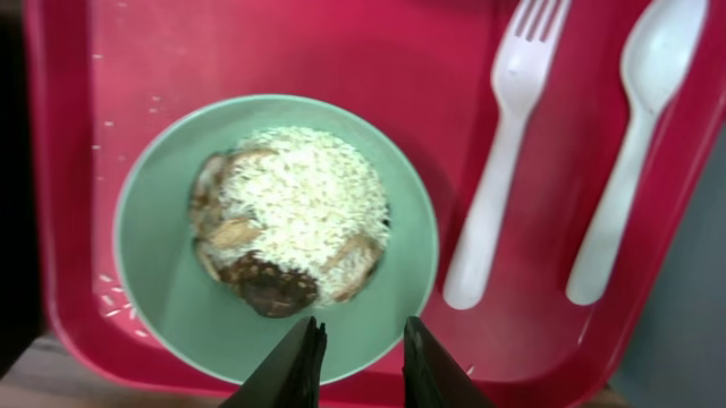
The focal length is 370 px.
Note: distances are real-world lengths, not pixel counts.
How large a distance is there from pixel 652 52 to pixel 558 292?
0.417ft

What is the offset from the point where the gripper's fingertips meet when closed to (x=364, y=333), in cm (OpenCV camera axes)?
(0.1, 2.1, 6.2)

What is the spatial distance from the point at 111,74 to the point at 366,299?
5.96 inches

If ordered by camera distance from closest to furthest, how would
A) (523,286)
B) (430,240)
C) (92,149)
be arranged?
(430,240) < (92,149) < (523,286)

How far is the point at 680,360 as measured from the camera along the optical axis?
0.605 feet

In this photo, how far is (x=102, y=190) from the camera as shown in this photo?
6.79 inches

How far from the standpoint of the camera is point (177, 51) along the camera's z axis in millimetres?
160

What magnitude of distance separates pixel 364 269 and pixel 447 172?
0.204 ft

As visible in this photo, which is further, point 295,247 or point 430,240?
point 295,247

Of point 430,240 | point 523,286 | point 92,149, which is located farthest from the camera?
point 523,286

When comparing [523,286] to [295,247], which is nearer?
[295,247]

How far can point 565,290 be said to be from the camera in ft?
0.671

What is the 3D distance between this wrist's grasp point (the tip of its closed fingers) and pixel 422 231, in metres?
0.062

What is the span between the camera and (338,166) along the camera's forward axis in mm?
162

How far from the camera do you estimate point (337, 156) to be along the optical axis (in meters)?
0.161

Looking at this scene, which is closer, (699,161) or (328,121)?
(328,121)

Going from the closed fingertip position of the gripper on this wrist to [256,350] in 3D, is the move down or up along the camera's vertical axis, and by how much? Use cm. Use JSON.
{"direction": "down", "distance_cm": 2.9}

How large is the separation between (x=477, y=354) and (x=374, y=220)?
10.9 centimetres

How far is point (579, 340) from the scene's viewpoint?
215 mm

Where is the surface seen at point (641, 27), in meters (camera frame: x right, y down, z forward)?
(0.123, -0.079, 0.162)

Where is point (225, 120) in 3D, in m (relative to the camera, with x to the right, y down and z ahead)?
(-0.054, -0.032, 0.142)

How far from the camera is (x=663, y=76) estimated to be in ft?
0.553

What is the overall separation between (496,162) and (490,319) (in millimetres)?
91

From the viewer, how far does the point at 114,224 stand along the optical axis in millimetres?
177

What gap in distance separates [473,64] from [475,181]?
0.056 metres

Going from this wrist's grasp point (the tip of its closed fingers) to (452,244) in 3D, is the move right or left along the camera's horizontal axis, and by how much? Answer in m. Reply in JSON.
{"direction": "right", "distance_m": 0.047}

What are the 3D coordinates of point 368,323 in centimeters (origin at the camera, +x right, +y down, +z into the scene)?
(0.2, 5.2, 16.0)
